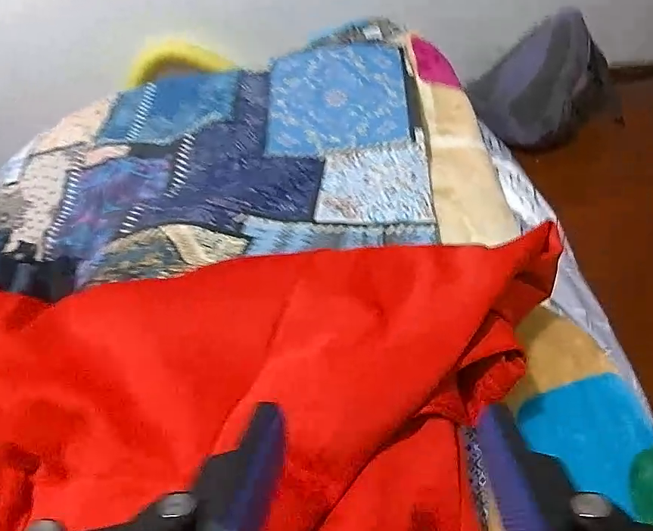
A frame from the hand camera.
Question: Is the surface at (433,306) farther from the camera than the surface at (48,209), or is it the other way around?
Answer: the surface at (48,209)

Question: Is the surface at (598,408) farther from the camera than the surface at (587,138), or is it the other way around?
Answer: the surface at (587,138)

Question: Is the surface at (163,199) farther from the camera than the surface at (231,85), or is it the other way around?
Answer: the surface at (231,85)

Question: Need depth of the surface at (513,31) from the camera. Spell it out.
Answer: fifty-one inches

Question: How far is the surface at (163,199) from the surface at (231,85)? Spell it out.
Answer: nine inches

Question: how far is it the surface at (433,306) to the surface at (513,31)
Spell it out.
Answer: fifty-seven inches

